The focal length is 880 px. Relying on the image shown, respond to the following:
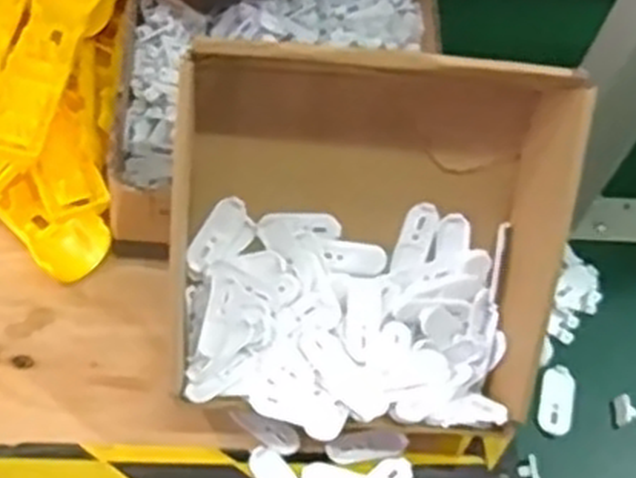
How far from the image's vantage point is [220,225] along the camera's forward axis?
53.6cm

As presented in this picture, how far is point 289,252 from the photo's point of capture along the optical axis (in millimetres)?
536

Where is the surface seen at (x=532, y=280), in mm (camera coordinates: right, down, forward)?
(121, 26, 536)

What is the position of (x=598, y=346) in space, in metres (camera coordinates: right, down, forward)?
(0.188, 0.076, 0.637)

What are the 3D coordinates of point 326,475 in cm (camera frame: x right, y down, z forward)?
(0.5, 14.1, 52.0)

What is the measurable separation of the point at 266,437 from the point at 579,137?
24.0cm

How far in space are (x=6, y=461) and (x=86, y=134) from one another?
0.231 metres

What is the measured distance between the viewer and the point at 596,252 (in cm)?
68.5

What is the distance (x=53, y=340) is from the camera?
544mm

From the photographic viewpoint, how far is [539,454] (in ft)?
1.891

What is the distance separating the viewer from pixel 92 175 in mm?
583

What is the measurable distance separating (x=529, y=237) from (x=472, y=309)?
55 millimetres

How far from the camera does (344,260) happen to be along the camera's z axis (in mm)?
547

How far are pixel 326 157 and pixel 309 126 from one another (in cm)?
2.4

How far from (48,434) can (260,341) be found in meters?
0.140

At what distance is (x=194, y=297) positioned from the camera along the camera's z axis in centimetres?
53.6

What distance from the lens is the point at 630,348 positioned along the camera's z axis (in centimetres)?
64.0
